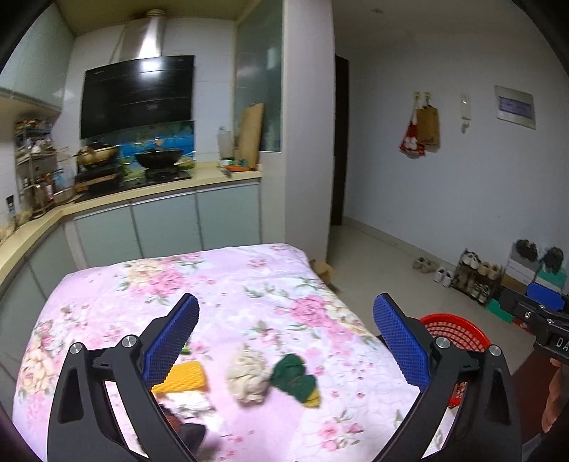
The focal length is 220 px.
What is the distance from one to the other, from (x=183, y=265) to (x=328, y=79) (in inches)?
44.32

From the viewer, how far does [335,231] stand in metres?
2.432

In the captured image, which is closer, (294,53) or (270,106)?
(294,53)

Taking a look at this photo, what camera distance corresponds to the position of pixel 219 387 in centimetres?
22.0

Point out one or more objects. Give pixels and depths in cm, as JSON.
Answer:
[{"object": "floral-covered table", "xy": [221, 284], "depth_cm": 41.7}, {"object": "white scrap", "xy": [190, 401], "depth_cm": 18.1}, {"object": "beige crumpled wad", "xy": [246, 372], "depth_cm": 20.7}]

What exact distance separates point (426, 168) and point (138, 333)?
2160 mm

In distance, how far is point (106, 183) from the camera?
0.940 m

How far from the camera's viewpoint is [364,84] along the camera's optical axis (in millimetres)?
1837

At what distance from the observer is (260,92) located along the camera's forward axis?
3.527 feet

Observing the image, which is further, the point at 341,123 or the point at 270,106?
the point at 341,123

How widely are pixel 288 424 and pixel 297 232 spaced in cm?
104.8

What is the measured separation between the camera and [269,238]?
1.331m

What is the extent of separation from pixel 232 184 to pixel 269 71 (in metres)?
0.682

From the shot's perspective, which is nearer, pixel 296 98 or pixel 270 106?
pixel 296 98

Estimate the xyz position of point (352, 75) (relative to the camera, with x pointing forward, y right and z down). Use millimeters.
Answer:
(1912, 773, -1824)

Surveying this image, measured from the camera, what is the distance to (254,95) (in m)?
1.150

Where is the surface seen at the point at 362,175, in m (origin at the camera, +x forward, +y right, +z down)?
(2.264, 0.869, -0.673)

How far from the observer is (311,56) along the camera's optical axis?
2.740ft
